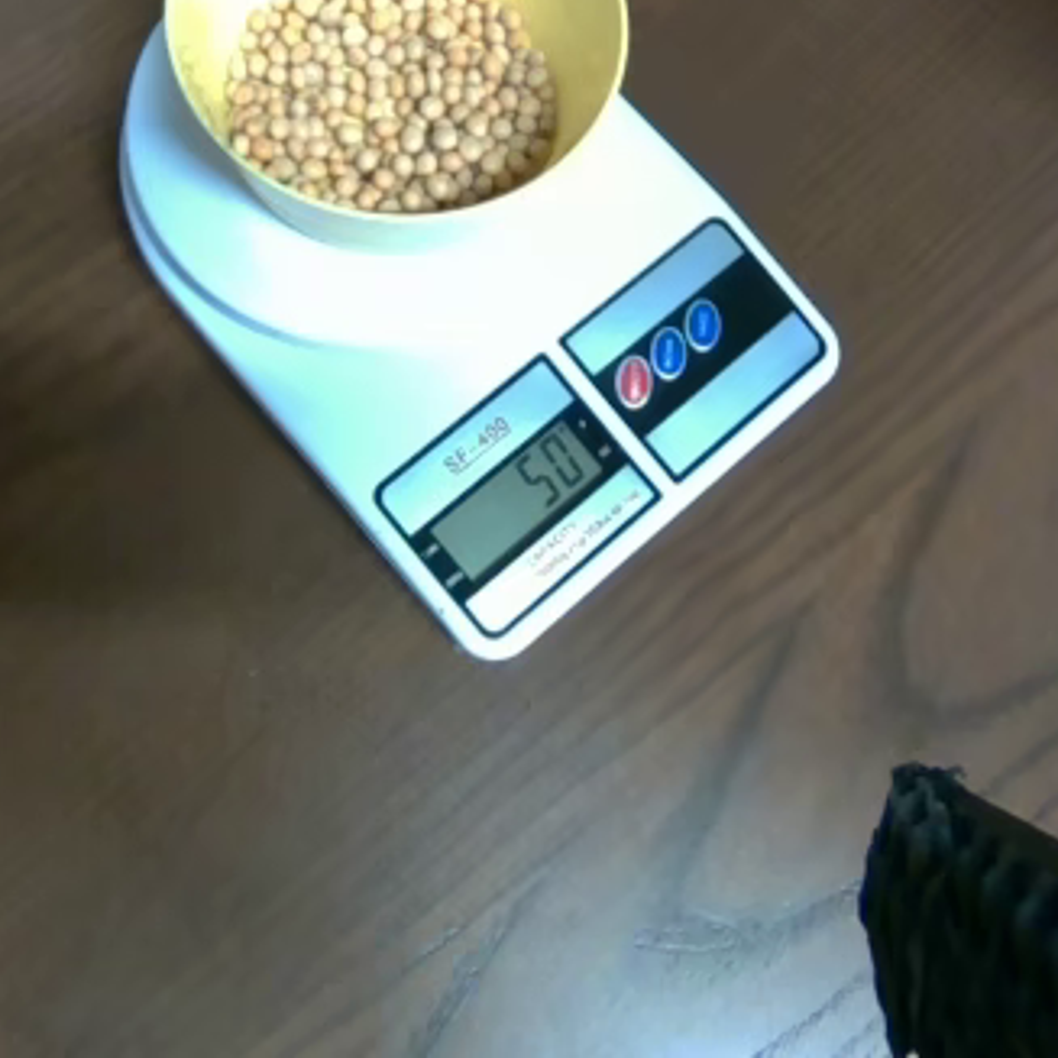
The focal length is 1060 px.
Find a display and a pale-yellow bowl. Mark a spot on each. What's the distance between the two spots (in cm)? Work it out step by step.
Display: at (538, 486), depth ≈ 30.5 cm
Pale-yellow bowl: at (574, 1), depth ≈ 28.9 cm
Difference across the image ≈ 13.4 cm
Depth difference = 30.5 − 28.9 = 1.6 cm
Straight-line distance = √(difference across the image² + depth difference²) = √(13.4² + 1.6²) = 13.5 cm
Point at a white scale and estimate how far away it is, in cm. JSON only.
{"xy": [522, 380], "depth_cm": 31.0}
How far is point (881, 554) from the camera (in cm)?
32.3
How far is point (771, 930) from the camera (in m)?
0.29
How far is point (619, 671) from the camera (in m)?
0.31
